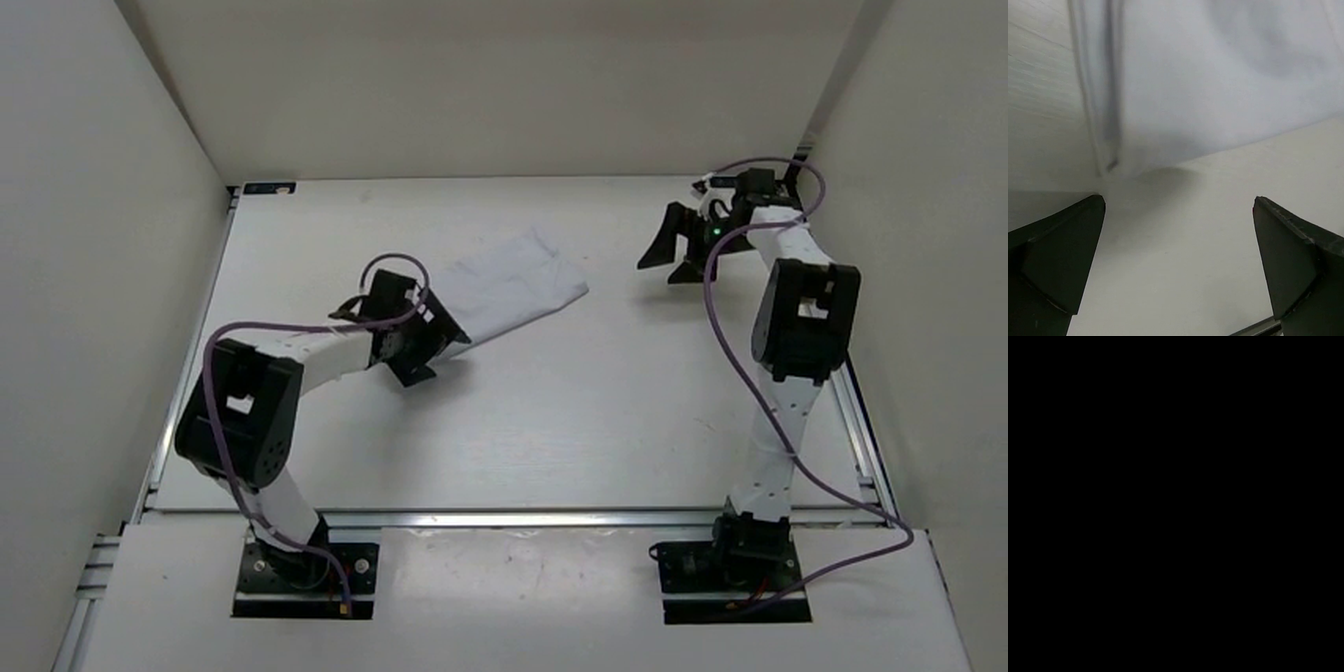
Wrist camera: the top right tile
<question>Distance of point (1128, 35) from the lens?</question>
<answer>0.116m</answer>
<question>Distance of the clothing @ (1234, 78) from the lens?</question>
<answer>0.155m</answer>
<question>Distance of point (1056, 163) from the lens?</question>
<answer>0.129m</answer>
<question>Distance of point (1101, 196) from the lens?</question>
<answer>0.151m</answer>
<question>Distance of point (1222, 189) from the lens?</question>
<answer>0.210m</answer>
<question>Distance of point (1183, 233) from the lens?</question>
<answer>0.212m</answer>
